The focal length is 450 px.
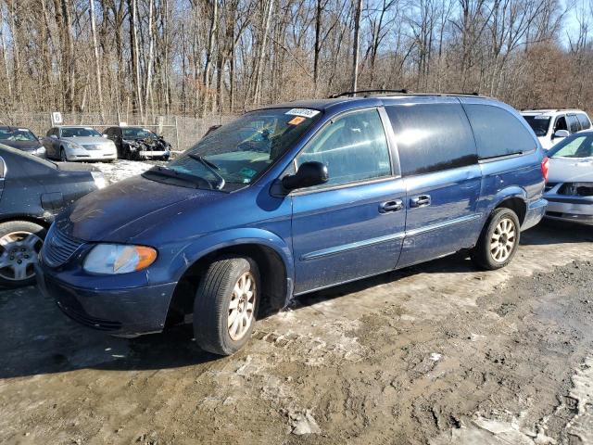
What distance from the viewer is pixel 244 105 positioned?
1204 inches

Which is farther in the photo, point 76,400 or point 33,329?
point 33,329

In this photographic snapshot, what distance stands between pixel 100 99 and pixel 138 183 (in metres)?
26.5

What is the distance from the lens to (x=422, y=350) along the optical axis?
11.3 feet

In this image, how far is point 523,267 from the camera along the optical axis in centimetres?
539

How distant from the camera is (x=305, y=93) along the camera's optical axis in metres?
26.0

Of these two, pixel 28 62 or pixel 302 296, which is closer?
pixel 302 296

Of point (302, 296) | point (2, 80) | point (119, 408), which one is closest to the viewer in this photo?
point (119, 408)

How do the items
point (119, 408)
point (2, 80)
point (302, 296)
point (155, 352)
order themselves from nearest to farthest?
point (119, 408)
point (155, 352)
point (302, 296)
point (2, 80)

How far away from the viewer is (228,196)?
321cm

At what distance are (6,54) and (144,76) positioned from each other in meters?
9.68

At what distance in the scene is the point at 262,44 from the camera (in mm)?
28078

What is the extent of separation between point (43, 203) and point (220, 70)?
91.9 ft

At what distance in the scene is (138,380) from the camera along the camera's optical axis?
3.03m

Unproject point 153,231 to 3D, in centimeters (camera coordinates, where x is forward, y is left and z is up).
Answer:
(293, 93, -6)

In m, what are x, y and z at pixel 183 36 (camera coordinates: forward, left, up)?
(33.59, 8.35, 13.78)

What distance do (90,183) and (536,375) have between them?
4602 mm

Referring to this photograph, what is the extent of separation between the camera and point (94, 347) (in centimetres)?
344

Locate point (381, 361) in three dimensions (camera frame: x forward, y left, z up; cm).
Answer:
(328, -61, -100)

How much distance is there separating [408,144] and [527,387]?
2181mm

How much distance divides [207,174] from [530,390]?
275 centimetres

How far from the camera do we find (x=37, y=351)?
3.36 m
